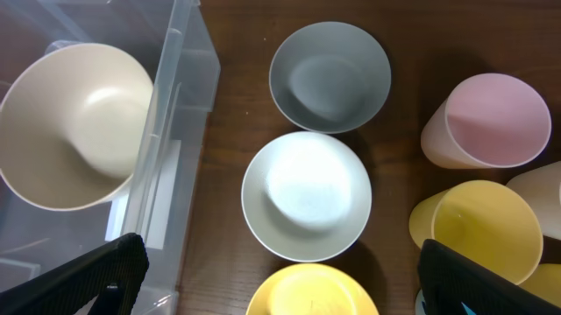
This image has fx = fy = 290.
Question: Suppose two grippers wait at opposite side edges of the image. Which one, left or right, has the shorter reach to the pink cup at <487, 129>?
A) right B) left
Answer: A

Question: Should the camera swing right or left to bring the pink cup at <487, 129> toward the centre of the view?
A) right B) left
Answer: A

